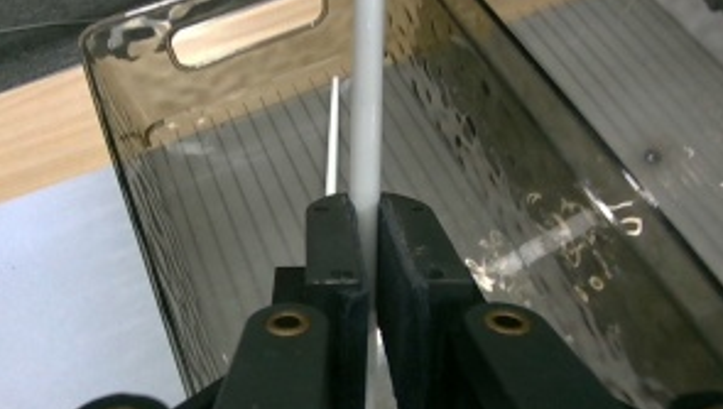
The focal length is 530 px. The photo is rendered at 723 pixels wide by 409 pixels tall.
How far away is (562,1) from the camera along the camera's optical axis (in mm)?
336

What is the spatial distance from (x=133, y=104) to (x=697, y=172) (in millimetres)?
293

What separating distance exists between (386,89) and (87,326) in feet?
0.655

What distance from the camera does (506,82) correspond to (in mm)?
220

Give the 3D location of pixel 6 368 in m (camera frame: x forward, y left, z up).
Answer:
(0.232, 0.164, -0.076)

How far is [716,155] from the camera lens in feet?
0.945

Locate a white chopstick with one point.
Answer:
[366,42]

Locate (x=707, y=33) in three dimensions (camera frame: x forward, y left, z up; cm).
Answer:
(31.8, -19.7, 9.8)

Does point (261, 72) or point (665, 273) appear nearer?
point (665, 273)

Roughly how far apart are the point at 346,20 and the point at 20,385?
243 mm

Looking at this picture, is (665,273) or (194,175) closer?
(665,273)

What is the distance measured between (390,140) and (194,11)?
118 mm

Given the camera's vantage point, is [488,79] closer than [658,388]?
No

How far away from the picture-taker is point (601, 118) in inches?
11.68

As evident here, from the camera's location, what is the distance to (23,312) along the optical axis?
0.244 metres

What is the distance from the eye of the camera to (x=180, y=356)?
0.551 feet

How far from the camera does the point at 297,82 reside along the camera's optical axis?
305 millimetres

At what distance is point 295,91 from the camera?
0.992ft
